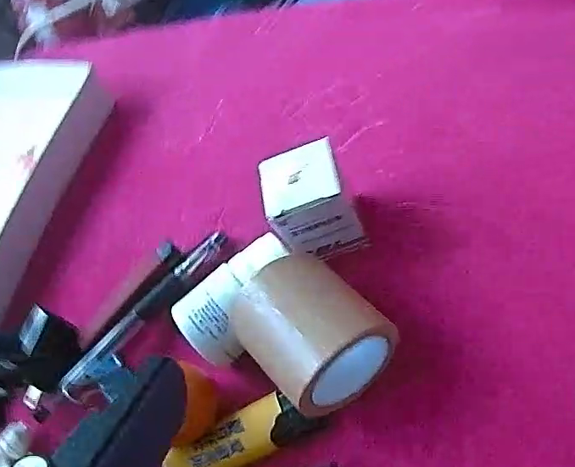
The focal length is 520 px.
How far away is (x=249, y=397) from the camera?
0.729 feet

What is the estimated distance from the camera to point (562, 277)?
19.2 centimetres

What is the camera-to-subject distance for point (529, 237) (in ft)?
0.677

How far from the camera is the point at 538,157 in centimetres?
22.1

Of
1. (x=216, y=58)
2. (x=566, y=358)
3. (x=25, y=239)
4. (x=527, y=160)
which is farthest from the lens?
(x=216, y=58)

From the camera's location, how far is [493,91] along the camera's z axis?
0.248 meters

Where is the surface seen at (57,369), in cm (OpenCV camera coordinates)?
(-11.9, 6.9, 24.2)

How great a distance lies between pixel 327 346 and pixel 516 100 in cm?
16.2

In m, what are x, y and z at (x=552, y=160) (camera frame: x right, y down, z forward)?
(0.122, -0.034, 0.217)

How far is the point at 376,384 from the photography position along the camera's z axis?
0.672 feet

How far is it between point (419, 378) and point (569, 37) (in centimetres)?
20.3

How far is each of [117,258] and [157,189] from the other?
0.158 feet

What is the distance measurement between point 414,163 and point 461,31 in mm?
96

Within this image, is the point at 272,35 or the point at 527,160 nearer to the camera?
the point at 527,160

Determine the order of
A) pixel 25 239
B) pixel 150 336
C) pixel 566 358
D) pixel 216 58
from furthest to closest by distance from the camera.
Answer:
1. pixel 216 58
2. pixel 25 239
3. pixel 150 336
4. pixel 566 358

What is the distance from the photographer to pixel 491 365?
19.0 centimetres

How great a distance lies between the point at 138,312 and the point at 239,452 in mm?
87

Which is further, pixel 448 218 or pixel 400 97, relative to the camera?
pixel 400 97

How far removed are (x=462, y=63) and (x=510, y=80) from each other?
0.031 metres

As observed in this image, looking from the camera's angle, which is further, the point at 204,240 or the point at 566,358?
the point at 204,240

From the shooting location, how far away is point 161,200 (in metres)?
0.304

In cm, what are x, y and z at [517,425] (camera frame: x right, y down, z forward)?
(8.4, 7.5, 17.4)

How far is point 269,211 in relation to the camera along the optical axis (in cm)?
20.5
